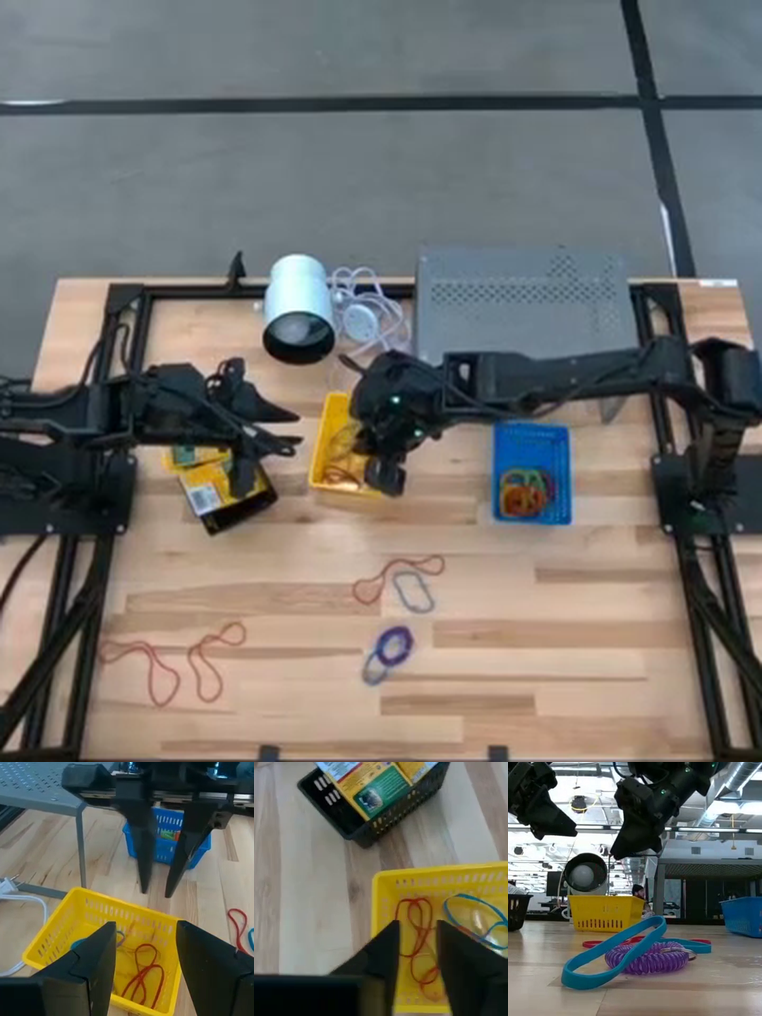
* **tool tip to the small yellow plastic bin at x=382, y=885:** 107 mm
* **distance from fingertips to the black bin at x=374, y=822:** 162 mm
